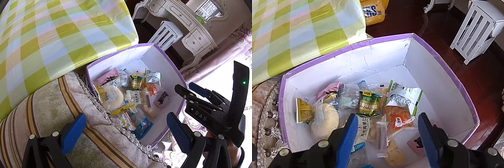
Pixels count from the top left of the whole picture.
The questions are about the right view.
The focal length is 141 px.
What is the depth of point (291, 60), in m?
0.21
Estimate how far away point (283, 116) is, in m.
0.18
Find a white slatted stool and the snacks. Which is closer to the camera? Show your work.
White slatted stool: pixel (476, 32), depth ≈ 83.3 cm
Snacks: pixel (366, 114), depth ≈ 27.6 cm
Comparison: 27.6 < 83.3
Closer to the camera: snacks
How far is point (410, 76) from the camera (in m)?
0.38
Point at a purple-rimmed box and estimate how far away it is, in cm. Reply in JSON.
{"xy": [446, 78], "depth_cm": 27.1}
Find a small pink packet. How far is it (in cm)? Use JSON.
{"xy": [415, 144], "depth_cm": 27.3}
